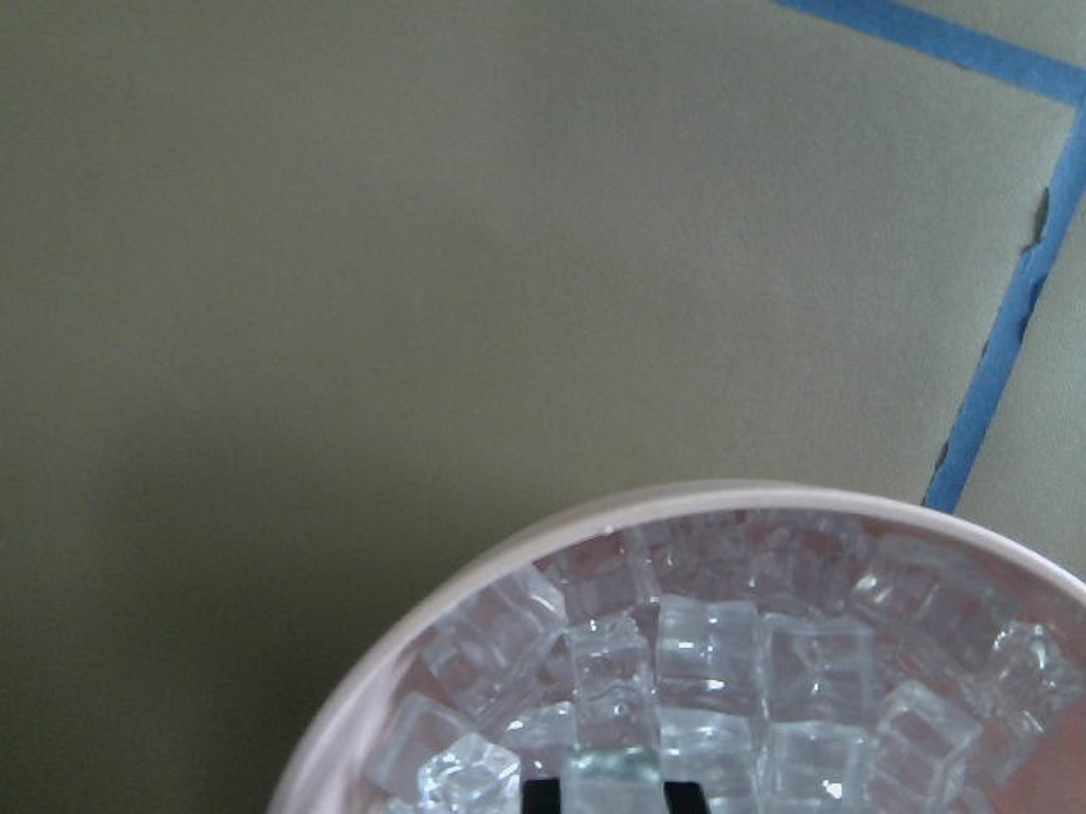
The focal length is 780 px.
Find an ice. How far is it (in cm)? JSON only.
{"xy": [706, 640], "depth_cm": 18.9}
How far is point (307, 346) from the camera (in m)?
0.235
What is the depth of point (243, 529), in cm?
24.4
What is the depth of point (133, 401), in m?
0.238
